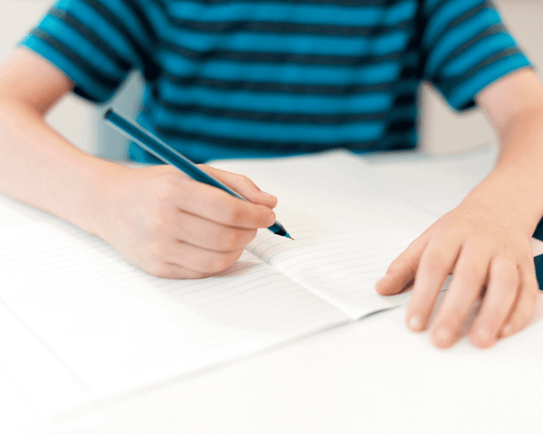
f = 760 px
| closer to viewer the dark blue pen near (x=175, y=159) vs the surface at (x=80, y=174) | dark blue pen near (x=175, y=159) |
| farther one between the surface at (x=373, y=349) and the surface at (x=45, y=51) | surface at (x=45, y=51) |
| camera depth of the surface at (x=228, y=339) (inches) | 16.6 |
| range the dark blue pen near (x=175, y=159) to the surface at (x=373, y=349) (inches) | 6.4 |
